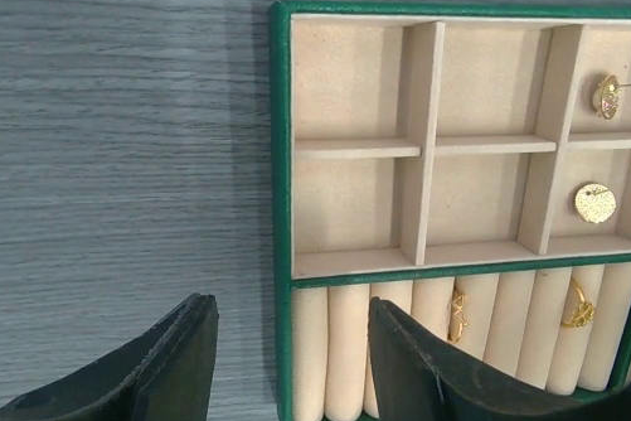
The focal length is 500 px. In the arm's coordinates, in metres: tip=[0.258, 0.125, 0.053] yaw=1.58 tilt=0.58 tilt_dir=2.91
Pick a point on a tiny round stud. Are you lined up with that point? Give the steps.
Tiny round stud: pixel (596, 204)
Where the gripper would land: (281, 277)
Offset right in the image: about 0.129 m
Offset up in the image: about 0.019 m
Image right, in the arm's axes = (cos(yaw), sin(yaw)) = (cos(1.58), sin(1.58)) = (-0.009, 1.000)
Image up, in the arm's axes = (-sin(yaw), cos(yaw)) = (-1.000, -0.009)
Move = offset right * image right + offset up * image up = 0.129 * (-0.009, 1.000) + 0.019 * (-1.000, -0.009) = (-0.020, 0.129) m
Goal = tip + move = (0.258, 0.125) + (-0.020, 0.129) = (0.238, 0.254) m
Distance to move = sqrt((-0.020)^2 + 0.129^2) = 0.131 m
Lined up (within 0.02 m)? 0.131 >= 0.02, so no
